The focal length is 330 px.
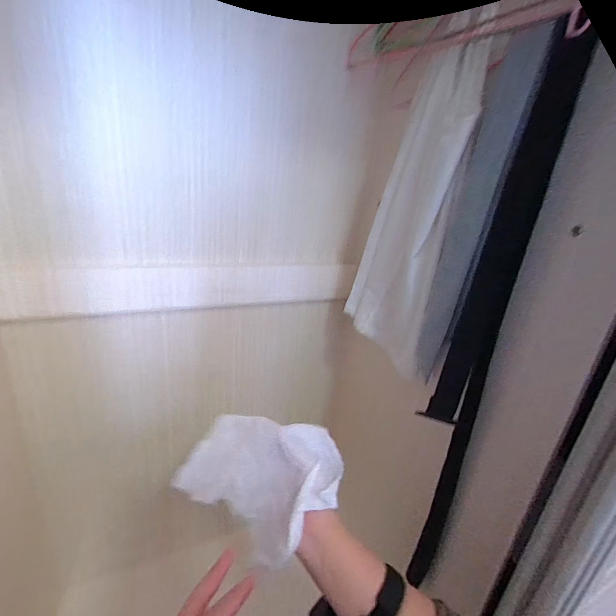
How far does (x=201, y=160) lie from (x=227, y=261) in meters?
0.180

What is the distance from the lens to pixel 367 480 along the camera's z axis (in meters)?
0.854

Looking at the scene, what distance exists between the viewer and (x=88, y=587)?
0.679 meters

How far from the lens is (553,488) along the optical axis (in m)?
0.459

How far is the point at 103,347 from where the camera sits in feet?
2.015

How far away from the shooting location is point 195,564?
782 mm

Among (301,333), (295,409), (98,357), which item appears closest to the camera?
(98,357)

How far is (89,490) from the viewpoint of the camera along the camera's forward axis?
2.275 ft

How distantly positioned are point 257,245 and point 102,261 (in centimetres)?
26.9

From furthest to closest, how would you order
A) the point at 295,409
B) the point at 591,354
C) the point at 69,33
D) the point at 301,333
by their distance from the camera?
1. the point at 295,409
2. the point at 301,333
3. the point at 69,33
4. the point at 591,354

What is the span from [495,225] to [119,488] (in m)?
0.879

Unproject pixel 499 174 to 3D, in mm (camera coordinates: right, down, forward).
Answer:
(231, -161, 401)

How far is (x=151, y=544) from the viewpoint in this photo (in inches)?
29.91

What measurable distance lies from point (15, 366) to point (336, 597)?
1.951 ft

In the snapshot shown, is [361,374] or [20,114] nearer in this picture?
[20,114]

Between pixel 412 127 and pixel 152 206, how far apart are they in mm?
444

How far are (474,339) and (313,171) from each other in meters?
0.430

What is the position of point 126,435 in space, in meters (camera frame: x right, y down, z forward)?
(-0.383, 0.268, 0.700)

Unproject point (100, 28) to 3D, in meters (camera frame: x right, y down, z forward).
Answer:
(-0.284, -0.381, 0.454)

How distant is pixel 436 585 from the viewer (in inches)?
24.60

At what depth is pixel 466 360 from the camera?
476 millimetres

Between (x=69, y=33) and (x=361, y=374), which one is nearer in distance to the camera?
(x=69, y=33)

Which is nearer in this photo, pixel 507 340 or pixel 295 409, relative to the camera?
pixel 507 340
